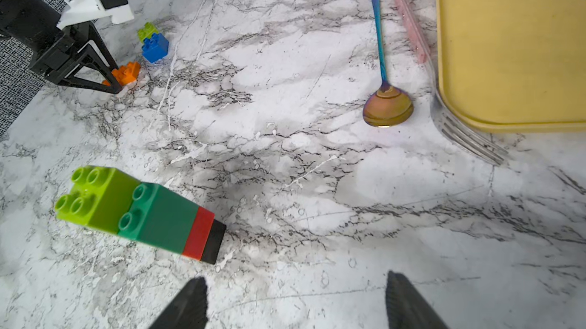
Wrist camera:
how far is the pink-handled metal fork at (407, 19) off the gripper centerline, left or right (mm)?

Estimate: 107 mm right.

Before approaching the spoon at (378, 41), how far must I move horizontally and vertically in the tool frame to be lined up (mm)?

It's 82 mm right and 38 mm up in the gripper's frame.

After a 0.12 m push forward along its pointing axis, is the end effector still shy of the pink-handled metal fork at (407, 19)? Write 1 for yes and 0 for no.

1

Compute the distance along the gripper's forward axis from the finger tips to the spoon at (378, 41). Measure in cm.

About 23.2 cm along the axis.

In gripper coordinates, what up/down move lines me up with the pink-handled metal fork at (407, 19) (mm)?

You'd move 56 mm up.

